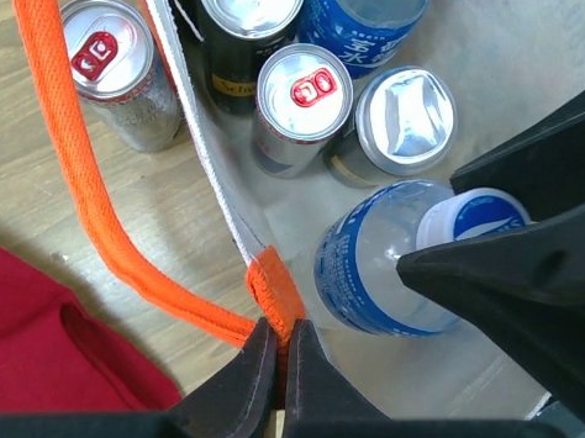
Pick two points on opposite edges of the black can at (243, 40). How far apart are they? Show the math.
Actual size ~ 4.5 cm
Edge pixels: (205, 40), (289, 40)
Apparent size = 289 - 205 = 84 px
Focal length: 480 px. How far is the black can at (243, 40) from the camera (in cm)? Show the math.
Distance = focal length * actual size / apparent size = 480 * 4.5 / 84 = 25.7 cm
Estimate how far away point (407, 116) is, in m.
0.250
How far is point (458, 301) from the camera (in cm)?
14.1
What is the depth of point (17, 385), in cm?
32.5
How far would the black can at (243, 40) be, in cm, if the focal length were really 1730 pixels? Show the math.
Distance = focal length * actual size / apparent size = 1730 * 4.5 / 84 = 92.7 cm
